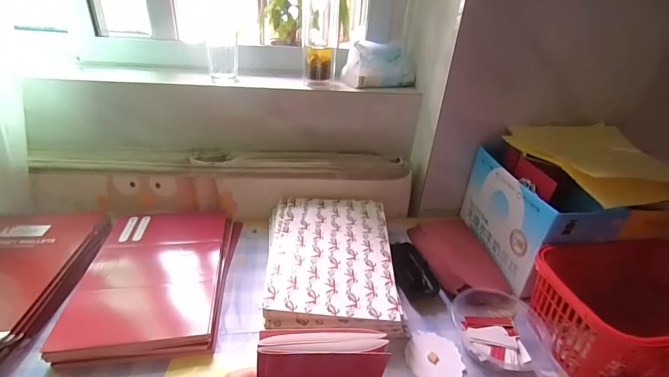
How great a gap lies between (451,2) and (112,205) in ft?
2.201

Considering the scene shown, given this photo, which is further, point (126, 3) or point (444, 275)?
point (126, 3)

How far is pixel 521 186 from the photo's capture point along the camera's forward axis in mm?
508

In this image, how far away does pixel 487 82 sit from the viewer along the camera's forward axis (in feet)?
2.075

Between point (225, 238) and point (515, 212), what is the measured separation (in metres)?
0.466

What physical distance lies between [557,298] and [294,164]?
0.452 m

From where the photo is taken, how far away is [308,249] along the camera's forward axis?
51.9 cm

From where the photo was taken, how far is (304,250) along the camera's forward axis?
0.517 m

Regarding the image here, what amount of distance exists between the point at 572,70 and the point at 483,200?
0.266 metres

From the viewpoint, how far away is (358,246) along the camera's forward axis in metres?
0.533

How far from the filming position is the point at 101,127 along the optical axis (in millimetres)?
705

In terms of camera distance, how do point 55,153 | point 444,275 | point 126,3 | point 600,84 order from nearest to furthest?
point 444,275 → point 600,84 → point 55,153 → point 126,3

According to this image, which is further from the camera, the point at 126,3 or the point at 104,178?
the point at 126,3

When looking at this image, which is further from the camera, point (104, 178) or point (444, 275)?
point (104, 178)

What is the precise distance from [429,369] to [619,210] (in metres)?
0.330

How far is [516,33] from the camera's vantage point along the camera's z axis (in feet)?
1.917

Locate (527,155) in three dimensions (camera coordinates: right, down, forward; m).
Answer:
(0.307, -0.052, 0.545)

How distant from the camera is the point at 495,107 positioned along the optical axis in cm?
66.3

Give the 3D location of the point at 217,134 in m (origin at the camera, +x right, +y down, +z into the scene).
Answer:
(-0.321, -0.148, 0.943)

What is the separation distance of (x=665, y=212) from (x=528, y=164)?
0.182 metres

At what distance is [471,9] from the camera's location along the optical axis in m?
0.520

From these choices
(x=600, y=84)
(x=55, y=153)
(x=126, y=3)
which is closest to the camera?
(x=600, y=84)

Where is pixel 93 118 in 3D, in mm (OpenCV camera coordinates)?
(-481, -139, 682)
